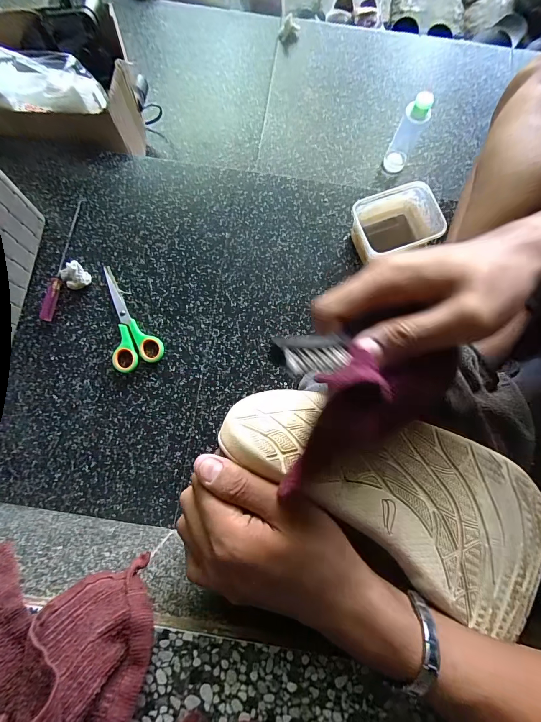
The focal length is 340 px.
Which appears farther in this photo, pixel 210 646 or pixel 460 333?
pixel 210 646

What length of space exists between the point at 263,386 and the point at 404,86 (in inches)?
28.43

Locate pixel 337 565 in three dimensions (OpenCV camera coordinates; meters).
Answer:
(0.040, 0.122, 0.200)

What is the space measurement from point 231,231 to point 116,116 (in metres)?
0.24

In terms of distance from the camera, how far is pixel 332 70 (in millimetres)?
709

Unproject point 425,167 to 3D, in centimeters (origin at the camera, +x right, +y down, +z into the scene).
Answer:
(31.1, -38.9, 67.2)

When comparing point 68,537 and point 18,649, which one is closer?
point 18,649

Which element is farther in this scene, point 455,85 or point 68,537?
point 455,85

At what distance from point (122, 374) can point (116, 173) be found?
29.8 centimetres

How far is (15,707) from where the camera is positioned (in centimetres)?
20.5

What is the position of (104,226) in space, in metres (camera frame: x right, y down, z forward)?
(-0.236, -0.191, 0.477)

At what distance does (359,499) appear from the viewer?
0.712ft

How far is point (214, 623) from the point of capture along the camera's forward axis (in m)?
0.24

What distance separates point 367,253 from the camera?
0.42 metres

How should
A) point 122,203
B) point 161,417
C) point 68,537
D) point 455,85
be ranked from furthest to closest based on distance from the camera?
1. point 455,85
2. point 122,203
3. point 161,417
4. point 68,537

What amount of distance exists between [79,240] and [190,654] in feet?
1.62

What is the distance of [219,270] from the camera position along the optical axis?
1.538ft

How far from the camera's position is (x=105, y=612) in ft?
0.76

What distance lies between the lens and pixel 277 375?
443mm

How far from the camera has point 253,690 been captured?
0.750 feet

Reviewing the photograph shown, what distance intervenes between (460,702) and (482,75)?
1.01 meters

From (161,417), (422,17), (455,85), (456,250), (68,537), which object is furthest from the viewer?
(422,17)

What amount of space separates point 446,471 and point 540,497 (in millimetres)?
77
